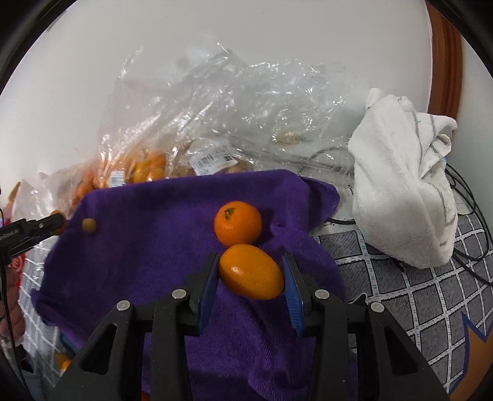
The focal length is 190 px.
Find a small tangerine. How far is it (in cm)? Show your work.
Position in the image: (238, 227)
Opposite edges: (213, 226), (262, 220)
Size in the image = sqrt((262 - 213)^2 + (226 - 220)^2) = 49 px
Actual size ≈ 4.2 cm
Depth = focal length * actual size / size in the image = 190 * 4.2 / 49 = 16.3 cm
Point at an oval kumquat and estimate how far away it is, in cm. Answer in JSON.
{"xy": [251, 271], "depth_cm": 10.0}
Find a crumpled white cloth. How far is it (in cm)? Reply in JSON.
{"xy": [401, 185], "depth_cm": 11.6}
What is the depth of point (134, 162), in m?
0.266
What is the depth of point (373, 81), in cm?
22.8
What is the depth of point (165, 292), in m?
0.150
